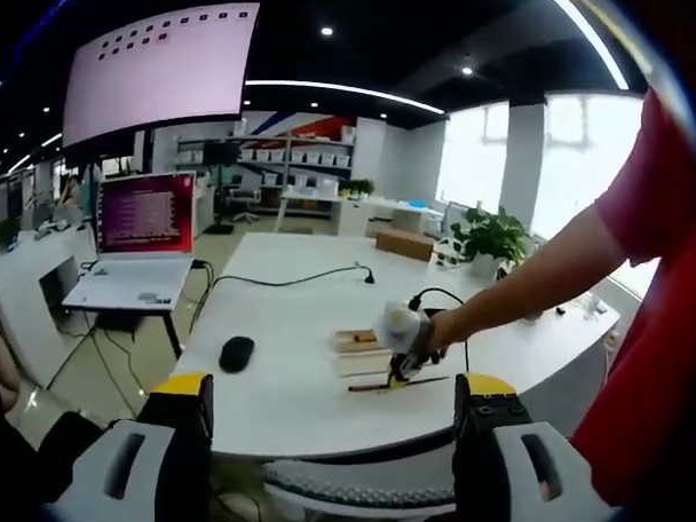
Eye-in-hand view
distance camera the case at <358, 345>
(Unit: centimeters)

Approximately 53.8 cm.

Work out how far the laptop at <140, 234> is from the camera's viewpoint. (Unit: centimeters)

About 50.2 cm from the camera.

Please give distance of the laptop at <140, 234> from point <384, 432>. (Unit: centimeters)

They're about 77.2 cm apart.

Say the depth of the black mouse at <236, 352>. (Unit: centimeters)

It's 42.8 cm away.

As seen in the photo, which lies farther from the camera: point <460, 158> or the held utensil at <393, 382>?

point <460, 158>

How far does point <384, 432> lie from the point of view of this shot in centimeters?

Roughly 32.9 cm.

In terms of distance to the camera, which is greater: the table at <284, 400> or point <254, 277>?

Point <254, 277> sits farther back.

